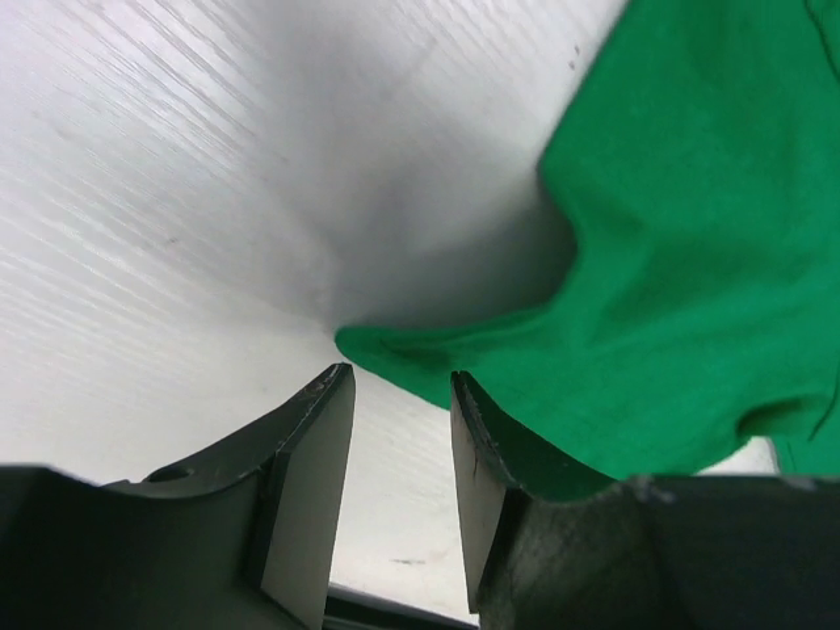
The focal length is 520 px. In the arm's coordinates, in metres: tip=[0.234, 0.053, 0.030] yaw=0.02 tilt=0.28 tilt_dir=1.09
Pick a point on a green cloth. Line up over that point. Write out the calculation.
Green cloth: at (687, 340)
Where the gripper would land: (395, 344)
Offset right in the picture ≈ 0.103 m
Offset up in the picture ≈ -0.010 m
Picture right, in the arm's axes = (cos(yaw), sin(yaw)) = (cos(0.02), sin(0.02)) = (1.000, 0.020)
Picture up, in the arm's axes = (-sin(yaw), cos(yaw)) = (-0.020, 1.000)
Move = offset right · picture right + offset up · picture up = 0.103 · (1.000, 0.020) + (-0.010) · (-0.020, 1.000) = (0.103, -0.008) m
Goal = tip + move = (0.234, 0.053) + (0.103, -0.008) = (0.337, 0.045) m
Length of the move = √(0.103² + (-0.008)²) = 0.103 m
Lined up already (within 0.02 m)? 0.103 ≥ 0.02, so no
